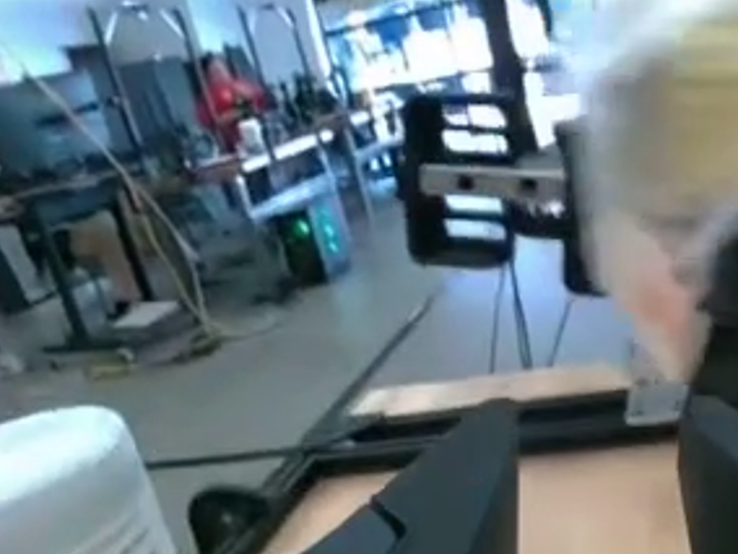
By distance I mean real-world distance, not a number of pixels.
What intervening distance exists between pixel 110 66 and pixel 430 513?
5.192 meters

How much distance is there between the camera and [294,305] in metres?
4.812

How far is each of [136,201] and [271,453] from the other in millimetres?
2168

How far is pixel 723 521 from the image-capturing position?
0.083 m

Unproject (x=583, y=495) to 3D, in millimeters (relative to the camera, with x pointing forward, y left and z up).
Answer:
(599, -157, -160)

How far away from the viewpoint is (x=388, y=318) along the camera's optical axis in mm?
4036

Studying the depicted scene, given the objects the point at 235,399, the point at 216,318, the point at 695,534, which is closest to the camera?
the point at 695,534

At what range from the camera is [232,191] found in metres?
4.916

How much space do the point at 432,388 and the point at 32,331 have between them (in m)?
4.626

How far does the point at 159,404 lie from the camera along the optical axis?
380.7 centimetres

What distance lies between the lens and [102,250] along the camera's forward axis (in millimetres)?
4833

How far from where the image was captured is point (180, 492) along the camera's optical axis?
2912 millimetres

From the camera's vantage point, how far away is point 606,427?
653 millimetres

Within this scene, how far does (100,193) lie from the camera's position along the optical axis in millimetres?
4584

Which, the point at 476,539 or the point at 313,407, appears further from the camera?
the point at 313,407

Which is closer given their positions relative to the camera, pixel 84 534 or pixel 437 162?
pixel 437 162

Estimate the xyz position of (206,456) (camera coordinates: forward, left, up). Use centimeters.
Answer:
(310.6, 55.4, -63.3)

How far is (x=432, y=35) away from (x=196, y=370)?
94.57 inches

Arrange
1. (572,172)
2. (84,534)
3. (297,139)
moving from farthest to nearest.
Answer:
1. (297,139)
2. (84,534)
3. (572,172)

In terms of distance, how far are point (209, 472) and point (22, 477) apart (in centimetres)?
273.4

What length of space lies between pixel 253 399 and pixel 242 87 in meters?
2.253

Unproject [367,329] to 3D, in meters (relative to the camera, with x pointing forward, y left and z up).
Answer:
(3.984, -0.010, -0.242)

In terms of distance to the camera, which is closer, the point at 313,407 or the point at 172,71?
the point at 313,407
